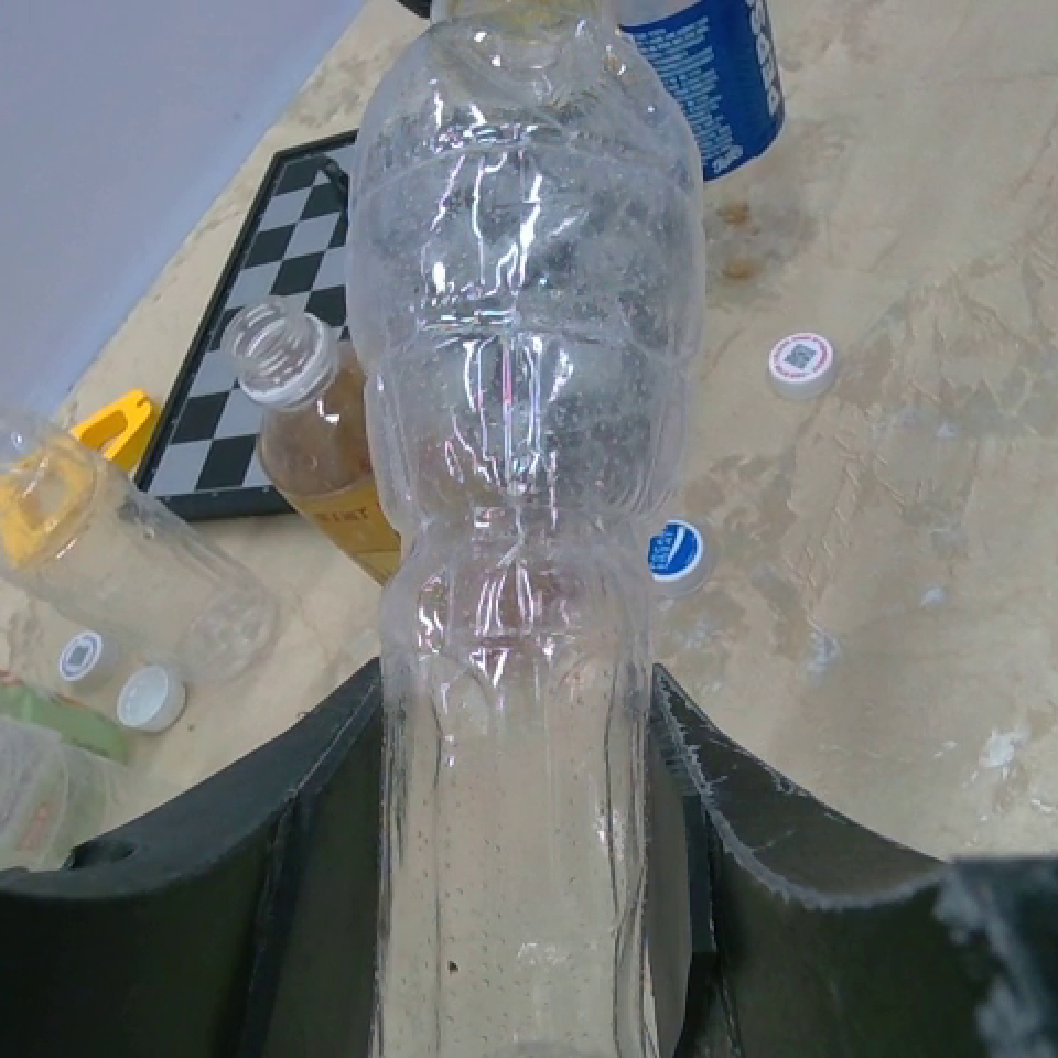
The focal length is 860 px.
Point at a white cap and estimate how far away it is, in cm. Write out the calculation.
Position in the image: (150, 695)
Endpoints: (120, 698), (186, 698)
Apparent span = 186 − 120 = 66 px
Real span ≈ 3.4 cm
Depth = focal length × real span / apparent span = 860 × 3.4 / 66 = 44.3 cm
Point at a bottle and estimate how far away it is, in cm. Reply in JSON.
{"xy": [294, 362], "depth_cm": 24.9}
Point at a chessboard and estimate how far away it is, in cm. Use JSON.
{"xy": [201, 468], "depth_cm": 48.6}
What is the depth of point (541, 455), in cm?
10.8
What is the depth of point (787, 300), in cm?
41.9
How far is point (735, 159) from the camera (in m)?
0.377
